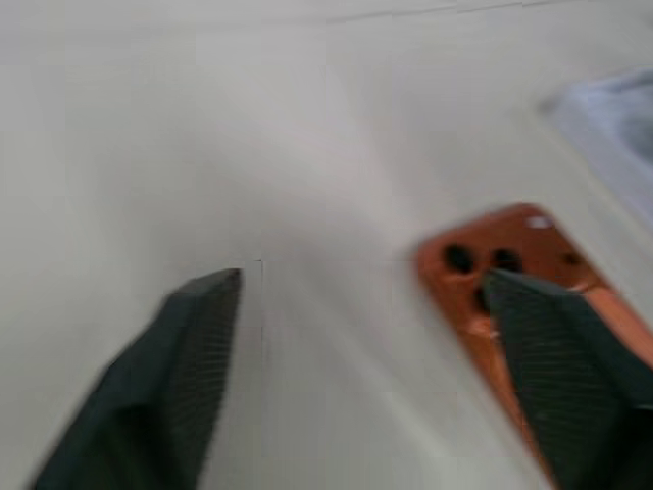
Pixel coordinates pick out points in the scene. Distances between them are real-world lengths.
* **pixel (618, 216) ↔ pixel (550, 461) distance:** 19 cm
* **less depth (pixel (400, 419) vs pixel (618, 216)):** pixel (400, 419)
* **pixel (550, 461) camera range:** 7 cm
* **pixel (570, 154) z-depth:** 23 cm
